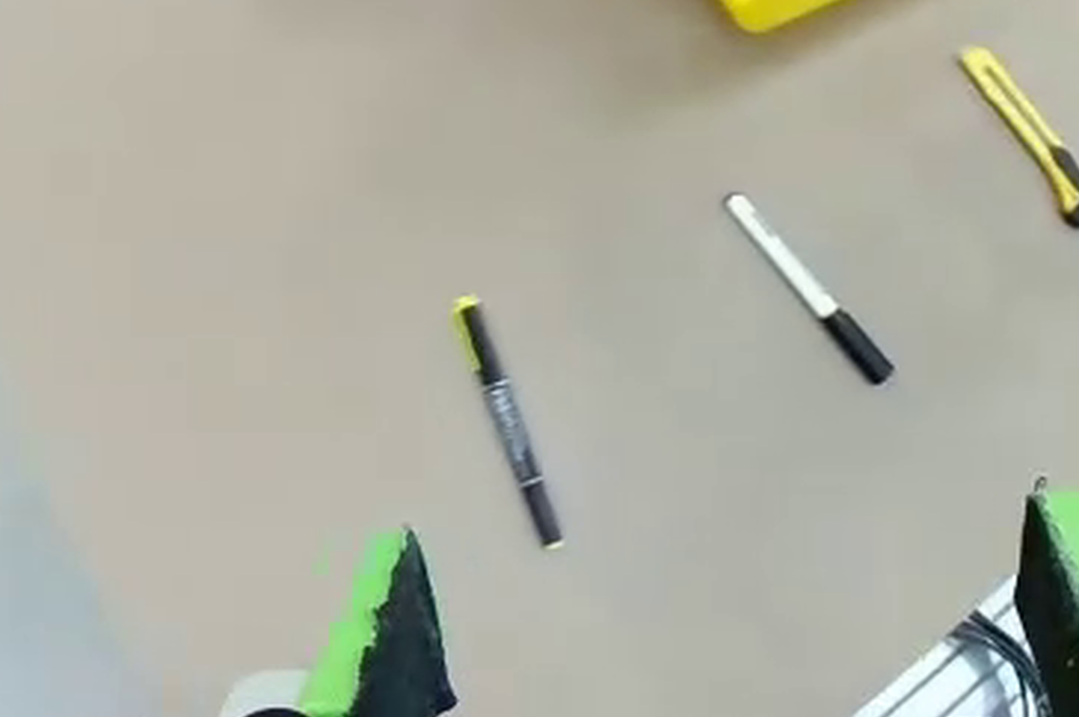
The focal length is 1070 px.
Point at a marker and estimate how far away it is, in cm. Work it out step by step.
Pixel: (822, 306)
Opposite edges: (729, 195), (885, 377)
Apparent size = sqrt((885 - 729)^2 + (377 - 195)^2) = 240 px
Physical size: about 13.7 cm
Depth = focal length * physical size / apparent size = 1070 * 13.7 / 240 = 61.1 cm
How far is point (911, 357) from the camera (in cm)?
61.6
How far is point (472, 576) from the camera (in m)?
0.495
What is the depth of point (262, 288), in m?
0.516
